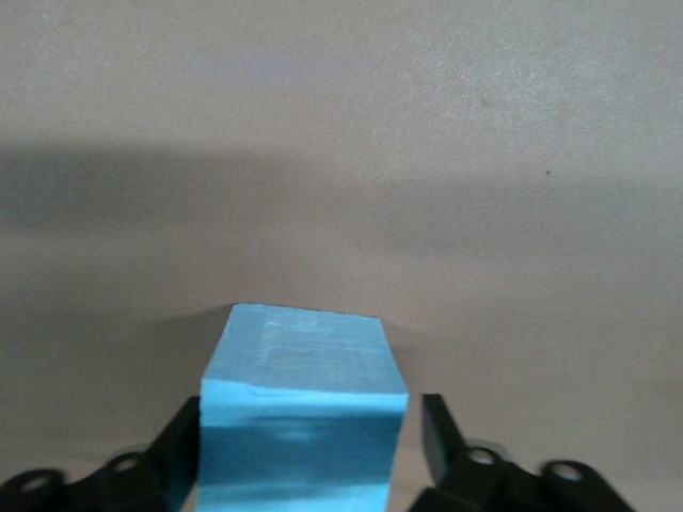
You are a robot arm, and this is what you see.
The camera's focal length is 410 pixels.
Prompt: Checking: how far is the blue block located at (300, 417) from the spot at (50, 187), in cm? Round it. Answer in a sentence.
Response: As the crow flies, the blue block located at (300, 417) to the spot at (50, 187) is 13 centimeters.

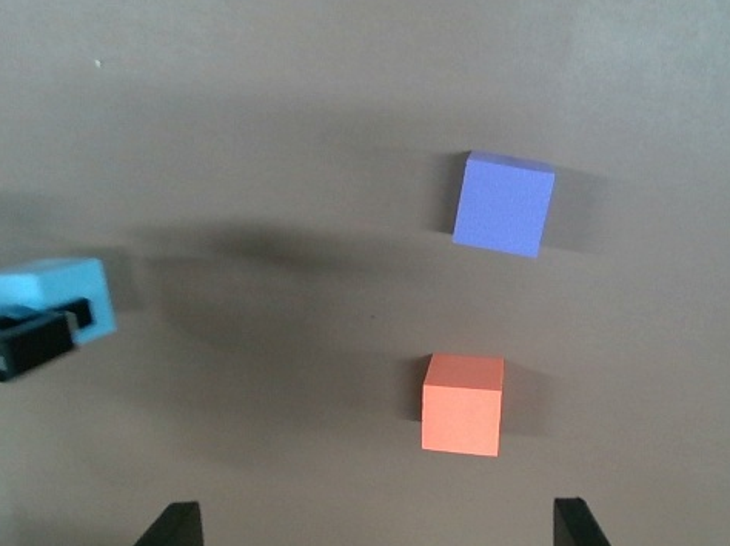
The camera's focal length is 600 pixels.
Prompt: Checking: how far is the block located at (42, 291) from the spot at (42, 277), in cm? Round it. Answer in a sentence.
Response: As the crow flies, the block located at (42, 291) to the spot at (42, 277) is 1 centimeter.

